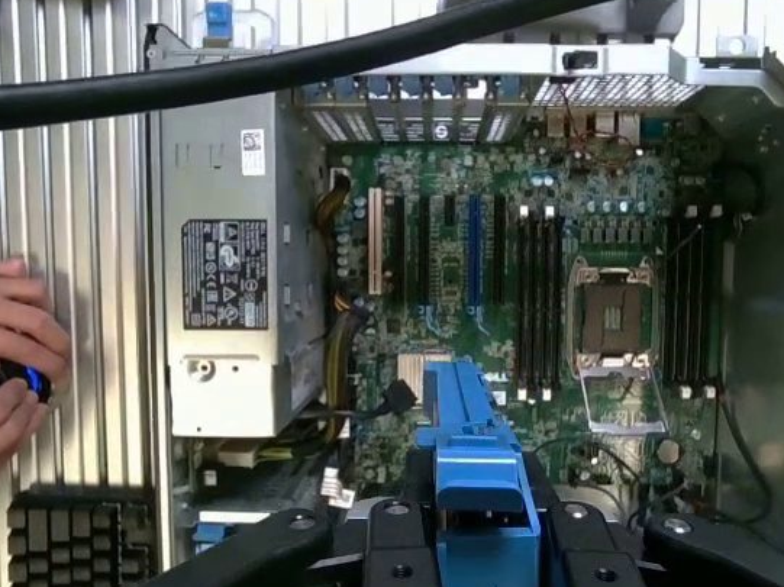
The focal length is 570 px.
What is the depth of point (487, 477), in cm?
11.6
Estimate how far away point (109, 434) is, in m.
0.515
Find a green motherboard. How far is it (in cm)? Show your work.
Location: (465, 245)
Opposite edges: (524, 133), (537, 447)
Size in pixels = √((537 − 524)² + (447 − 133)²) = 314 px
Physical size ≈ 26.5 cm
Distance = focal length × physical size / size in pixels = 570 × 26.5 / 314 = 48.1 cm
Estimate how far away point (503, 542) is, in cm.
10.9
